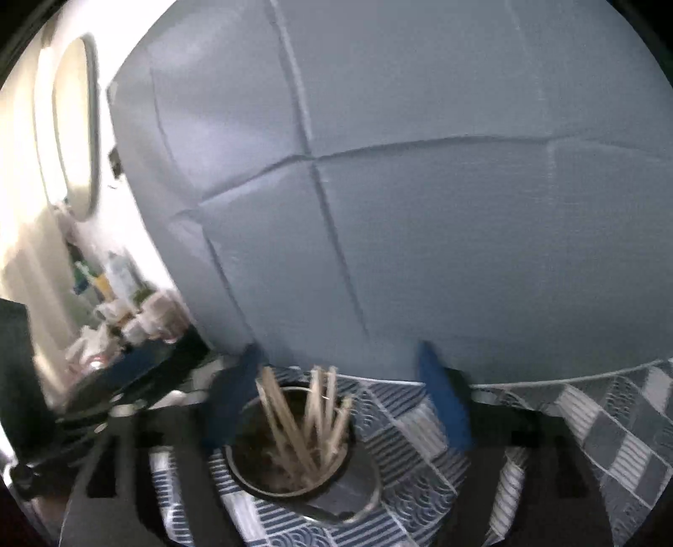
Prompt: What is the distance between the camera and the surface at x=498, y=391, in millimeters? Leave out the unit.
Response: 286

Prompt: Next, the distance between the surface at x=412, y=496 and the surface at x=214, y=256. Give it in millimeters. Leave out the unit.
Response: 408

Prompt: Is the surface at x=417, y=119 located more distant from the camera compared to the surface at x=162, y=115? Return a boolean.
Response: false

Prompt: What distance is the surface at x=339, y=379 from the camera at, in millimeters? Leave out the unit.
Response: 393

